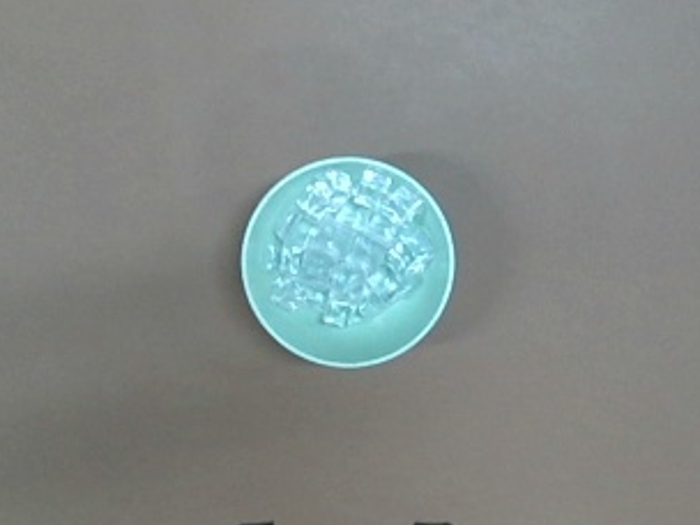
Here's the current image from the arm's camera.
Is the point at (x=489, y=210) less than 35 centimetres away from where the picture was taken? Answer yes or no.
no

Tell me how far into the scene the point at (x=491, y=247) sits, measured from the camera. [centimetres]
around 61.4 centimetres

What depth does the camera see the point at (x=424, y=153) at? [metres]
around 0.605 metres

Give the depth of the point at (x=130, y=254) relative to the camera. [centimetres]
around 62.1 centimetres

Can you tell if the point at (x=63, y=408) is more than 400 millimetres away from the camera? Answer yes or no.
yes

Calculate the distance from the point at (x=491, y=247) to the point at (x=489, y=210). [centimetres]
around 2.6 centimetres

